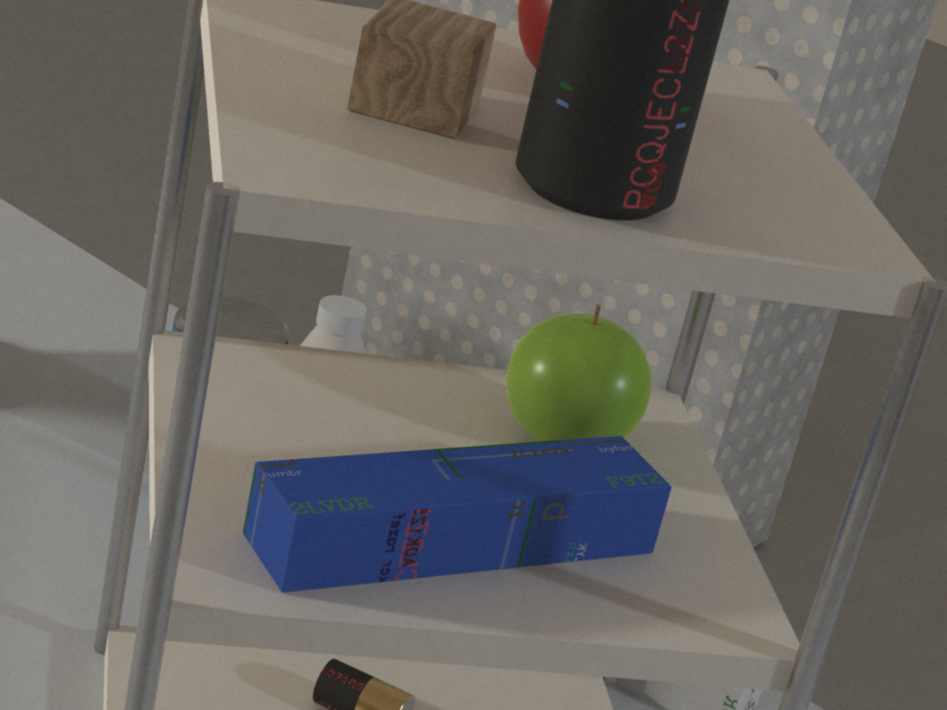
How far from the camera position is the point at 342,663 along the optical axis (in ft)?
3.57

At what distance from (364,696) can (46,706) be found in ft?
0.56

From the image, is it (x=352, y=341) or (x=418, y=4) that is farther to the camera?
(x=352, y=341)

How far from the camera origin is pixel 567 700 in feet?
3.76

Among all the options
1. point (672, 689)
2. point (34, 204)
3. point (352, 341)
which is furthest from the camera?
point (34, 204)

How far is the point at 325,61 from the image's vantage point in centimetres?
89.2

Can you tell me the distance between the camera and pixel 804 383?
9.147 ft

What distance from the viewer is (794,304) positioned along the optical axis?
2647 mm

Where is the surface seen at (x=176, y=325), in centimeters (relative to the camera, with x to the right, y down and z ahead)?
(-18.8, -1.9, 126.7)

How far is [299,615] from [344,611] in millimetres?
20

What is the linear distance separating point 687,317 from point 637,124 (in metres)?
0.33

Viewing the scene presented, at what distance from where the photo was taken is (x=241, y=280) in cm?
336.4

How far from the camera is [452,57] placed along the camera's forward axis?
2.694 feet

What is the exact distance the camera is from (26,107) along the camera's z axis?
12.644 feet

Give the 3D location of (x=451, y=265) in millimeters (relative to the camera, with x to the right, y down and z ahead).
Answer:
(-31, -130, 2895)

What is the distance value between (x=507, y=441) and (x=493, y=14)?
1809 mm

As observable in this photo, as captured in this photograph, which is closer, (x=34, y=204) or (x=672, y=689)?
(x=672, y=689)
